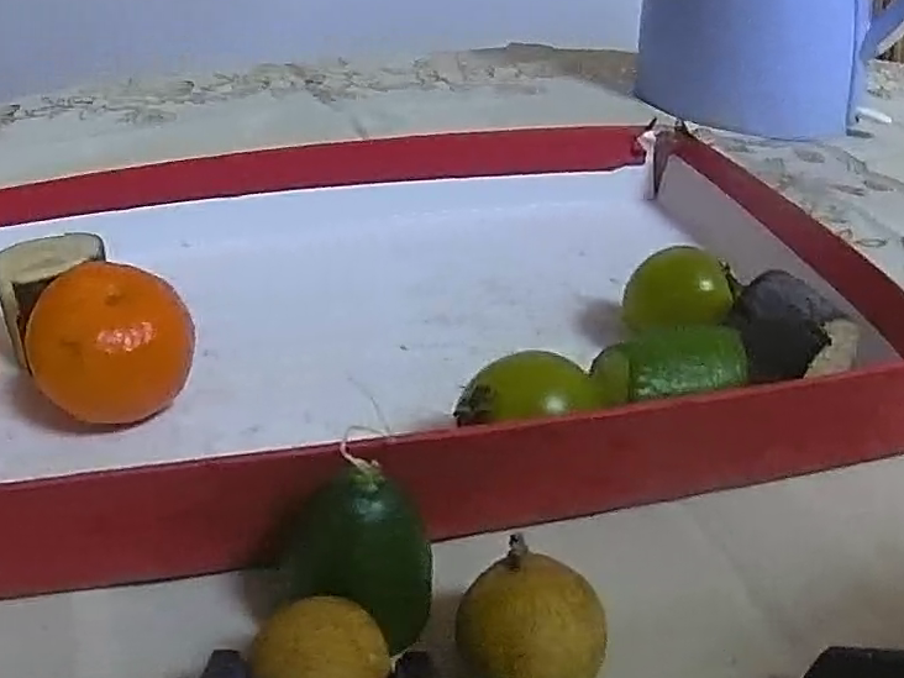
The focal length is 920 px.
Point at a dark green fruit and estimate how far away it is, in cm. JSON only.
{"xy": [353, 542], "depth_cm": 16.9}
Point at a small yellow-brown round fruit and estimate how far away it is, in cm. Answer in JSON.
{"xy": [320, 660], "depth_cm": 14.7}
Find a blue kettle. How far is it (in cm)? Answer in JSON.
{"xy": [758, 30], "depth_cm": 47.0}
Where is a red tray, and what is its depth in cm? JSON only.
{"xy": [347, 280], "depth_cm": 31.7}
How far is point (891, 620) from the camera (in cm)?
18.0
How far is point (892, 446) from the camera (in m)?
0.224
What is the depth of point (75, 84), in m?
1.213
